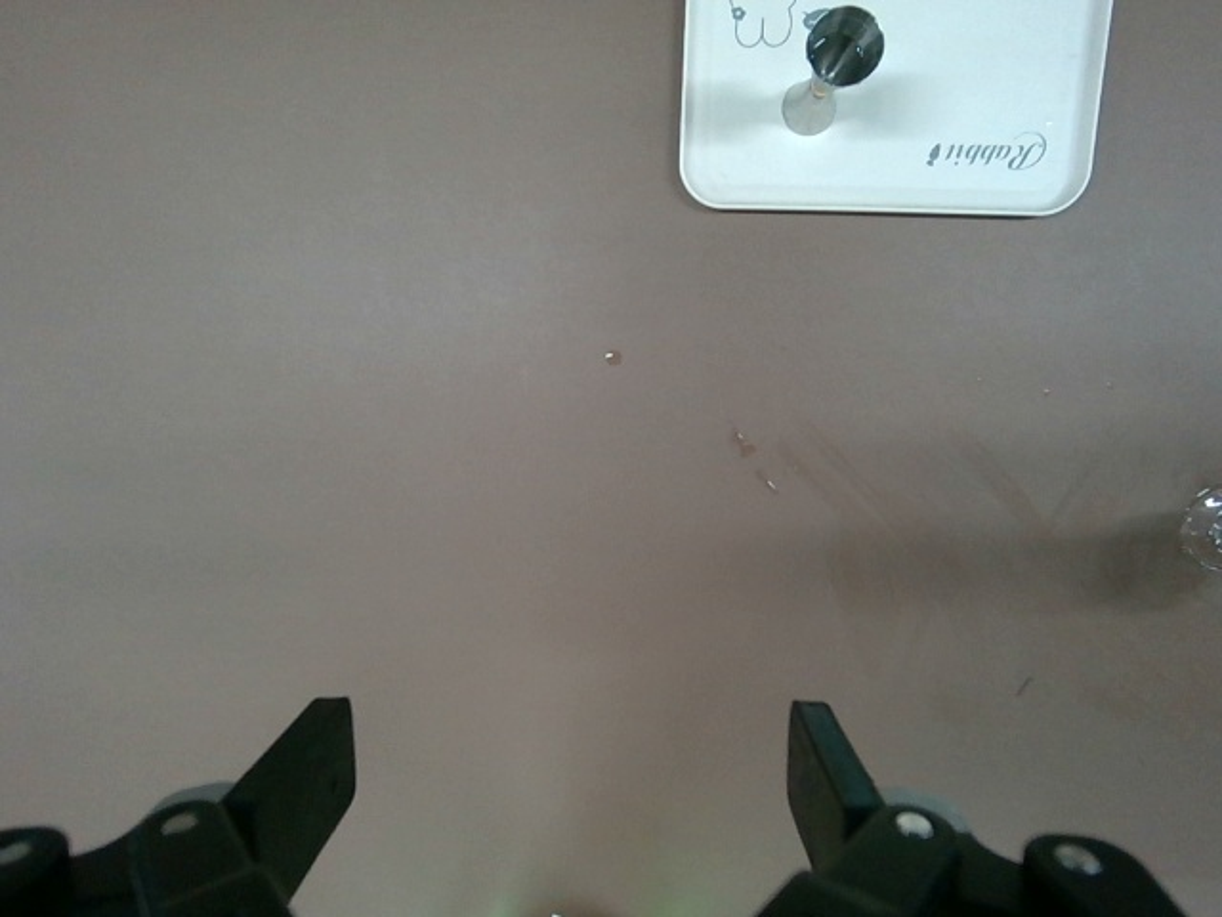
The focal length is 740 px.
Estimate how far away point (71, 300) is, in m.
0.625
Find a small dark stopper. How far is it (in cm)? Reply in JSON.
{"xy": [842, 39], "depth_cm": 44.9}
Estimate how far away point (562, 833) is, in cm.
67.5
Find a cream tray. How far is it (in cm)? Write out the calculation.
Position in the image: (993, 172)
Edge pixels: (680, 108), (1098, 108)
Apparent span = 1098 − 680 = 418 px
Real span ≈ 31.3 cm
Distance from the camera = focal length × real span ÷ apparent span = 740 × 31.3 ÷ 418 = 55.4 cm
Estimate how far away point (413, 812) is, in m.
0.682
